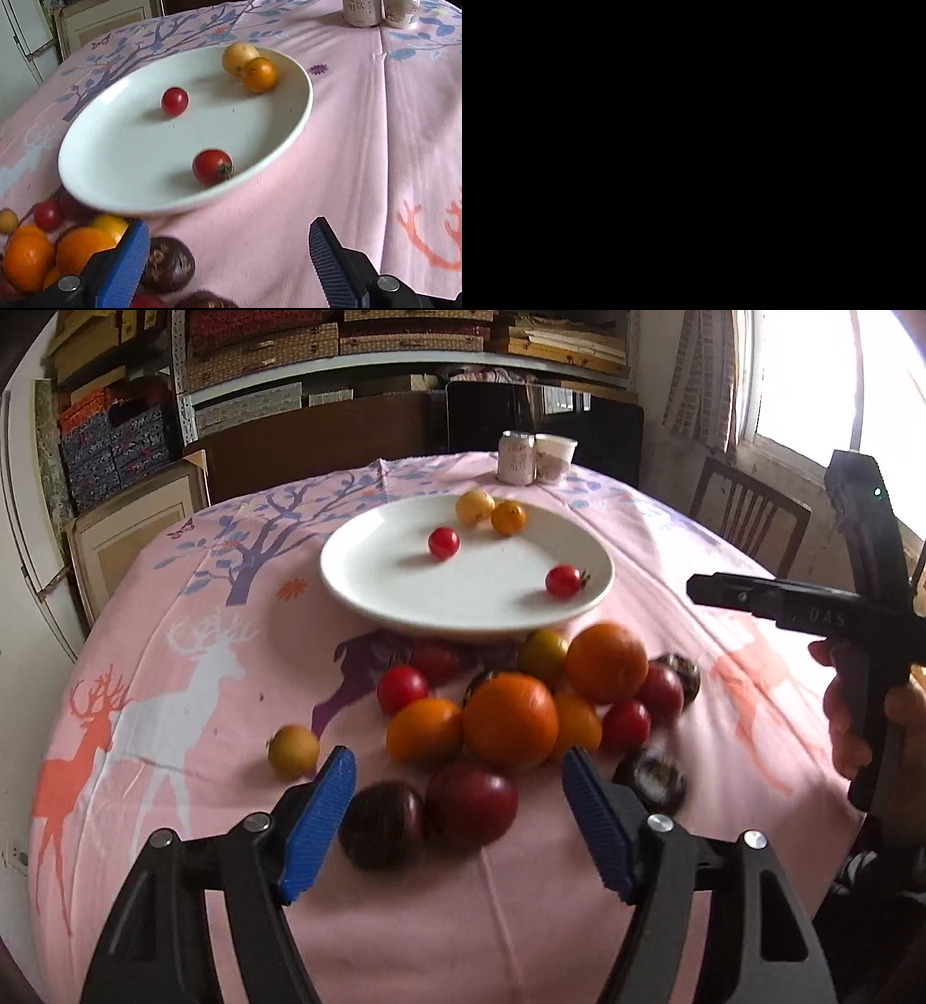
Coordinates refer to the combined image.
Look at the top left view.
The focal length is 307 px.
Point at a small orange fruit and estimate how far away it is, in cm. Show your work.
Location: (260, 75)
Edge pixels: (246, 62), (272, 88)
Size in the image = sqrt((272 - 246)**2 + (88 - 62)**2) = 37 px
True size ~ 3.8 cm
Depth = focal length * true size / size in the image = 307 * 3.8 / 37 = 31.5 cm
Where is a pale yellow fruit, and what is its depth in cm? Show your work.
Location: (240, 57)
Edge pixels: (225, 70), (250, 44)
Size in the image = sqrt((250 - 225)**2 + (70 - 44)**2) = 36 px
True size ~ 4.2 cm
Depth = focal length * true size / size in the image = 307 * 4.2 / 36 = 35.8 cm
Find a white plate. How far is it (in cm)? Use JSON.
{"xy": [109, 164], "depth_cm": 29.1}
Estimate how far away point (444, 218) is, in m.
0.166
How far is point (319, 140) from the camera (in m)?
0.257
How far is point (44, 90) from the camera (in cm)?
53.8
